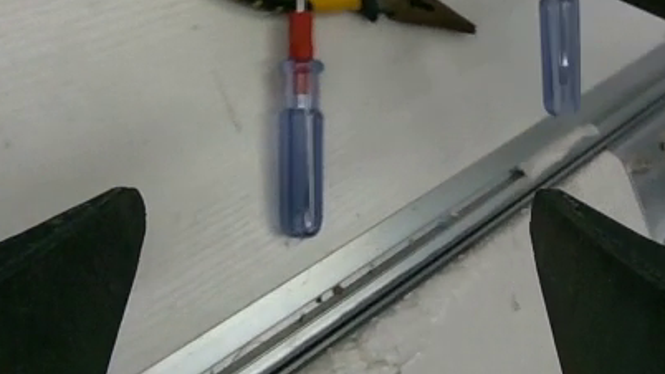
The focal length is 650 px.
[request] How should the gripper move laterally to back off from the small screwdriver located at <301, 118>: to the right or to the left?
[a] left [b] right
[reply] [b]
[request] Is the long screwdriver located at <559, 2> to the right of the parallel jaws?
[a] Yes [b] No
[reply] [a]
[request] Moving the small screwdriver located at <301, 118> toward the long screwdriver located at <559, 2>: up or down, as seen in the picture?
[a] up [b] down
[reply] [a]
